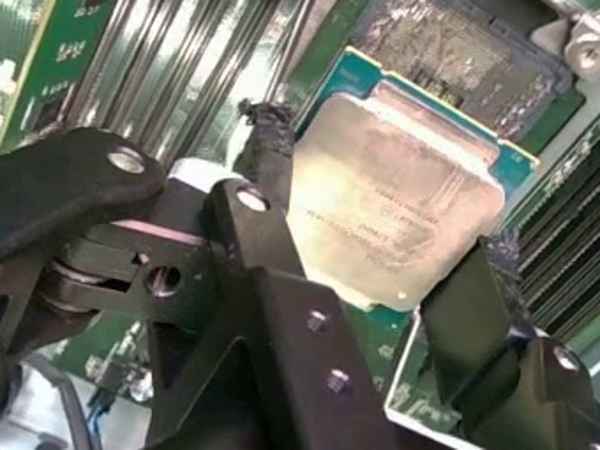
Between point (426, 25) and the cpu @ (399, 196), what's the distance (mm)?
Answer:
Roughly 50 millimeters.
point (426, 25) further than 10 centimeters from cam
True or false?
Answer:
True.
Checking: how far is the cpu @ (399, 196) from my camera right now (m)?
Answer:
Roughly 0.142 meters.
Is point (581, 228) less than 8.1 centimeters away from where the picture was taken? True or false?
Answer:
False.
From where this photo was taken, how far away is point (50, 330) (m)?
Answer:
Roughly 0.098 meters.
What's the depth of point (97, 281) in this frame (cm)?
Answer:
Roughly 10.2 centimeters.
